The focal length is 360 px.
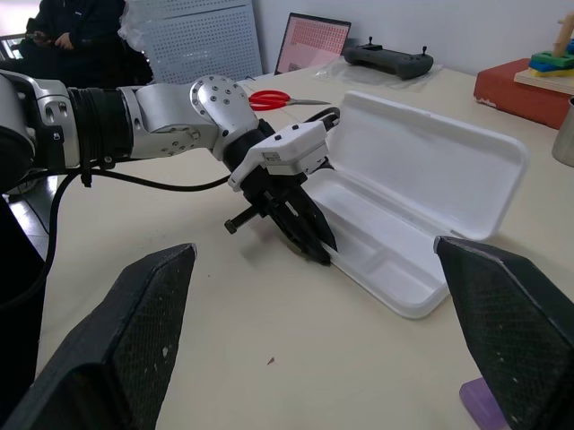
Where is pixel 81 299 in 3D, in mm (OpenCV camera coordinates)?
(-187, 78, 326)

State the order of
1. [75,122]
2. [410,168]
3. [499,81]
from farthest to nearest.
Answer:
[499,81] > [410,168] > [75,122]

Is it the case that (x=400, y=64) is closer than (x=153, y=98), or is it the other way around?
(x=153, y=98)

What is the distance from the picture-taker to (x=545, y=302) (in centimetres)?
6.4

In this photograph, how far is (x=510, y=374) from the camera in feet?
0.231

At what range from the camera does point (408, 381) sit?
9.26 inches

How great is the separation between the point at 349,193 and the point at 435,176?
0.099 meters

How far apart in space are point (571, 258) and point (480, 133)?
0.136 m

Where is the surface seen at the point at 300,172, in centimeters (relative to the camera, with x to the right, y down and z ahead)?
(1.5, -3.4, 28.4)

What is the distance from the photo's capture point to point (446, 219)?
332 millimetres

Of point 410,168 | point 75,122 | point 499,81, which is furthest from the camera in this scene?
point 499,81

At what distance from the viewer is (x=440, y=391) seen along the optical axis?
22.8 cm

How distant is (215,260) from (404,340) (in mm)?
183

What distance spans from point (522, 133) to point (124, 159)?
20.55 inches

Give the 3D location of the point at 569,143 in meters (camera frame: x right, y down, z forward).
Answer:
(0.342, -0.086, 0.417)

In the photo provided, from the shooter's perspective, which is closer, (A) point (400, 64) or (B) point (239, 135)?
(B) point (239, 135)

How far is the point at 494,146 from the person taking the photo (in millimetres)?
282

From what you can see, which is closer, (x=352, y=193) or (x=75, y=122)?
(x=75, y=122)

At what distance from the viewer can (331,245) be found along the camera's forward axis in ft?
1.075

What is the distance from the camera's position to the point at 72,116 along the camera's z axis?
265 millimetres

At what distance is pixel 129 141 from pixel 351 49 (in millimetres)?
686

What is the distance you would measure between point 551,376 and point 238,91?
31.9cm

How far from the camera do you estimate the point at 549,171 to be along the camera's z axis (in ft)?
1.363
